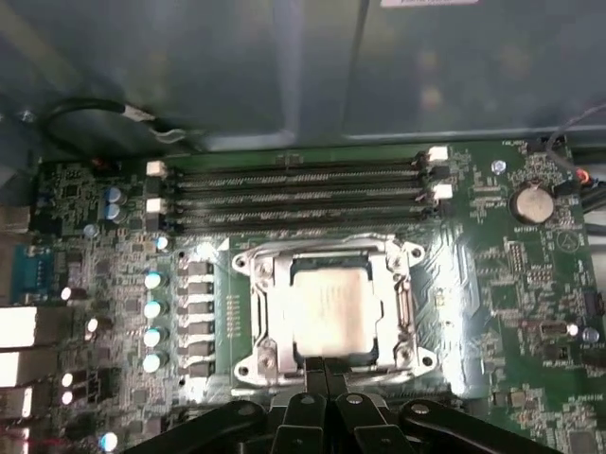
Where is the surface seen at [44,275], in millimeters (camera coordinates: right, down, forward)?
(-136, 24, 197)

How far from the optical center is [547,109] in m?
0.185

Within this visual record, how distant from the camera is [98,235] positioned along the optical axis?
205mm

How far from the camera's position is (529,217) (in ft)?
0.657

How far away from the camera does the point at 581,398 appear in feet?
0.624

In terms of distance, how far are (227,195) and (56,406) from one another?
0.138 metres

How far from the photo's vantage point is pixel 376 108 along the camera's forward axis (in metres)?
0.178

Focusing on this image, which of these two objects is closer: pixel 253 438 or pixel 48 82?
pixel 253 438

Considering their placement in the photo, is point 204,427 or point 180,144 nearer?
point 204,427

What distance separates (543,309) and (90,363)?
9.46 inches

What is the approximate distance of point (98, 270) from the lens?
201 millimetres

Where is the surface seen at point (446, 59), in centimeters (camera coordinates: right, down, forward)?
(5.5, -6.6, 14.2)

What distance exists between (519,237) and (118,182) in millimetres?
224

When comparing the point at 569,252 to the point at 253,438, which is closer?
the point at 253,438

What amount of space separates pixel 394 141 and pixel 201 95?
0.108m

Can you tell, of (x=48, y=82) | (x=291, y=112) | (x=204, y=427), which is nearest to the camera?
(x=204, y=427)

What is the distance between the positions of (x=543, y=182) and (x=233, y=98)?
0.175m

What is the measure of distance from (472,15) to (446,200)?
91 millimetres

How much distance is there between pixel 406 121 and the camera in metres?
0.193

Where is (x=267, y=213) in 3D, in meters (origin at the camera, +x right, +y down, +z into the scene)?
(-0.018, -0.010, 0.206)

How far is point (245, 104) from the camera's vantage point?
17.1 cm

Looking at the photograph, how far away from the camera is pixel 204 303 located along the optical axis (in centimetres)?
19.4

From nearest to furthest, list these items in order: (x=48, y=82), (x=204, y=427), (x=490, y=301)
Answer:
(x=204, y=427) < (x=48, y=82) < (x=490, y=301)
